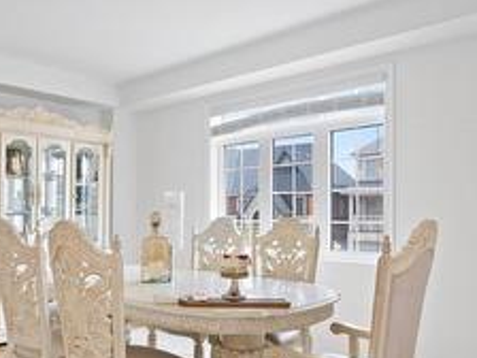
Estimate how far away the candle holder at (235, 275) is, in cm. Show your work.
Opposite edges: (238, 251), (231, 302)
Real size ≈ 23.3 cm
Apparent size = √((238 − 231)² + (302 − 251)²) = 51 px
Focal length ≈ 490 px
Depth = focal length × real size ÷ apparent size = 490 × 23.3 ÷ 51 = 223.9 cm
